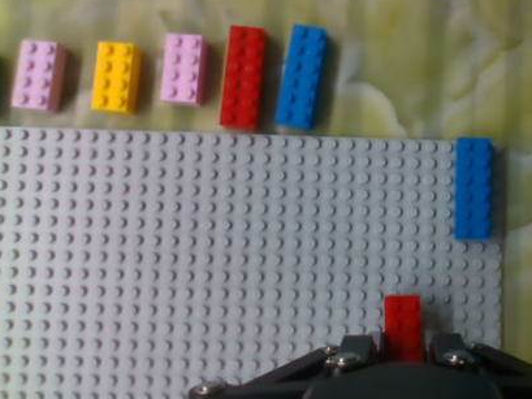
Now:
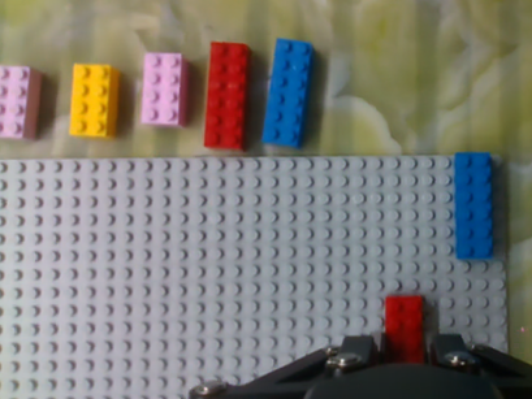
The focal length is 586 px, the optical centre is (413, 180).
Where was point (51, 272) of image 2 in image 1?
[65, 235]
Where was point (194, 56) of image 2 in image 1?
[214, 39]
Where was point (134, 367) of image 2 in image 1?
[142, 331]
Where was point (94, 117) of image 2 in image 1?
[115, 92]
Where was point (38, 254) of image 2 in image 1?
[54, 218]
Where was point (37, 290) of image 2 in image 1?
[53, 254]
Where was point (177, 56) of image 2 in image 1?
[197, 37]
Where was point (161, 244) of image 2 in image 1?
[173, 214]
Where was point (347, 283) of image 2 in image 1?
[349, 259]
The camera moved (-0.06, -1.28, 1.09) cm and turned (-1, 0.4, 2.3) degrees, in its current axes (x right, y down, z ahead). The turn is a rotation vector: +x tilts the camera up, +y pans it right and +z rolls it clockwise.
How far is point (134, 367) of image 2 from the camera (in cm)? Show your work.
Match in image 1: (142, 331)
Lens distortion: small
With the camera's turn undone = (142, 331) rotated by (1, -0.4, -2.3) degrees = (144, 331)
Parallax in y = 331 - 367 = -36 px
Pixels from centre = 331 - 180 = 151 px
Depth = (focal length * move down - pixels from centre * move ahead) / parallax = (586 * (-1.28) - 151 * 1.09) / (-36) = (-750.08 - 164.59) / (-36) = -914.67 / (-36) = 25.4 cm
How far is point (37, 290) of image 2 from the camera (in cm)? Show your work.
Match in image 1: (53, 254)
Lens distortion: small
With the camera's turn undone = (53, 254) rotated by (1, -0.4, -2.3) degrees = (51, 258)
Parallax in y = 258 - 290 = -32 px
Pixels from centre = 258 - 180 = 78 px
Depth = (focal length * move down - pixels from centre * move ahead) / parallax = (586 * (-1.28) - 78 * 1.09) / (-32) = (-750.08 - 85.02) / (-32) = -835.1 / (-32) = 26.1 cm
